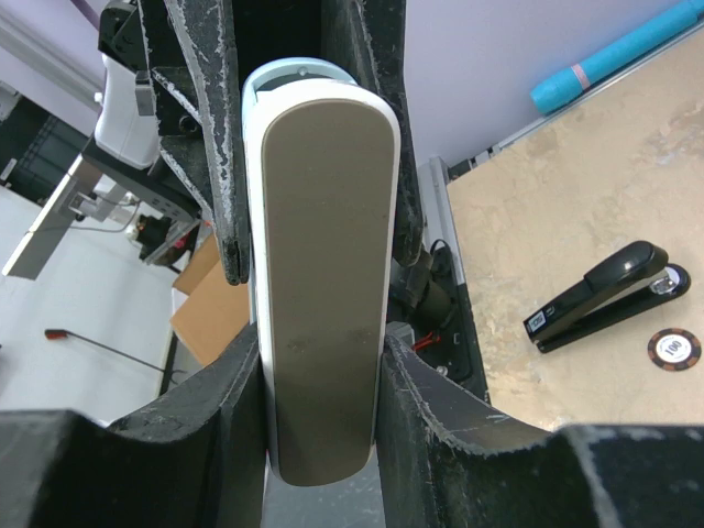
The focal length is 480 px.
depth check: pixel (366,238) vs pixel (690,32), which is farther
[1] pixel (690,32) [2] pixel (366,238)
[1] pixel (690,32)
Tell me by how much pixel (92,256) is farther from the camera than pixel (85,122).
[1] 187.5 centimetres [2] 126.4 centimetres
[1] 187.5 centimetres
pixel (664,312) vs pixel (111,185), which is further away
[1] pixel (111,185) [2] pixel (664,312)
[1] pixel (111,185)
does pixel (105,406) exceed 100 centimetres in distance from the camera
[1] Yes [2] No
[1] Yes
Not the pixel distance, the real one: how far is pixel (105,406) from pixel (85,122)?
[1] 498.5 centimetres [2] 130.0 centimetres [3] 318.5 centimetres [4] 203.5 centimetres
[4] 203.5 centimetres
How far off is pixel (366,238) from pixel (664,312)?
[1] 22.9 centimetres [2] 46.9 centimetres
[2] 46.9 centimetres
